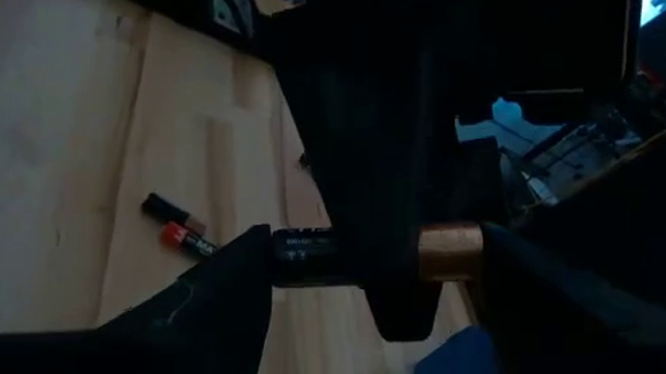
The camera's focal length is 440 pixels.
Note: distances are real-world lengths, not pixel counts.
distance point column 133, row 160 to point column 76, row 121: 5.0 centimeters
measured depth of point column 76, row 121: 32.1 centimeters
viewer distance to point column 288, row 279: 9.5 centimeters
3D dist point column 421, row 246 to point column 252, row 38: 46.3 centimeters
nearer of point column 421, row 246 and point column 283, row 182: point column 421, row 246
depth at point column 3, row 155: 27.6 centimeters
